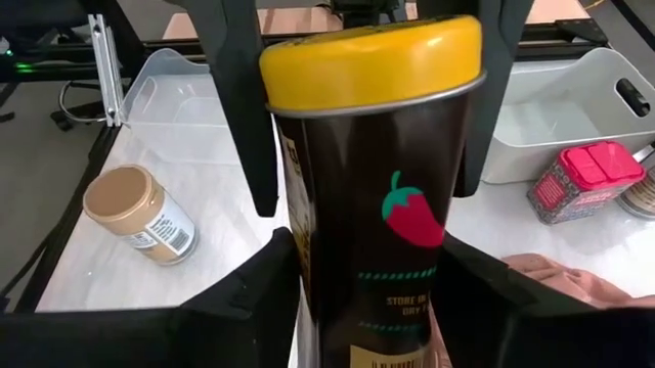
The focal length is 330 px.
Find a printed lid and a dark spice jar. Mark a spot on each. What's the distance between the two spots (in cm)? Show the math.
Printed lid: at (601, 167), depth ≈ 31.5 cm
Dark spice jar: at (372, 85), depth ≈ 5.7 cm
Gap across the image ≈ 24.9 cm
Depth gap = 31.5 - 5.7 = 25.8 cm
Total distance = √(gap across the image² + depth gap²) = √(24.9² + 25.8²) = 35.9 cm
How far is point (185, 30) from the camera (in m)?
0.610
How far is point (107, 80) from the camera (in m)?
0.480
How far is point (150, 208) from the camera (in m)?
0.290
